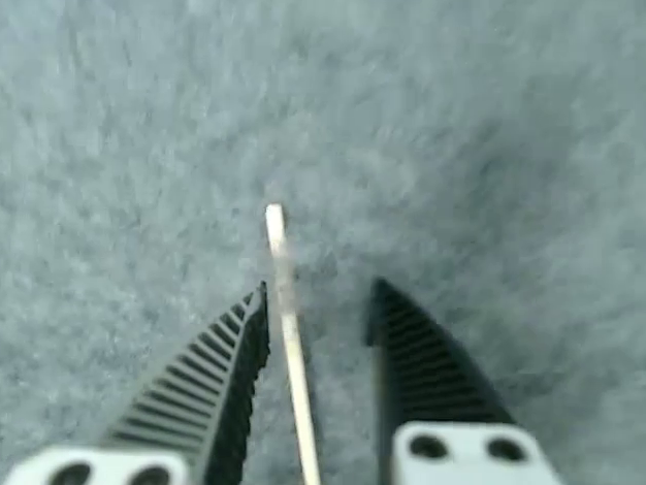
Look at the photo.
Input: How far does the camera sit from pixel <593, 55> (inches)? No need to be exact. Don't use digits.
Output: seven inches
Input: Along the viewing direction, how far away is pixel <64, 373> (inches)? No need to be exact. Don't use digits.
Output: six inches
Input: Give me the depth of pixel <341, 283>. Give it in inches. No need to be exact. Don't use digits.
Output: seven inches
Input: Give me the depth of pixel <246, 152>. Give it in inches. No need to be exact. Don't use digits.
Output: six inches
Input: Please report the distance between the lens and pixel <133, 290>. Give it in inches. No need to be exact. Don't use digits.
Output: six inches
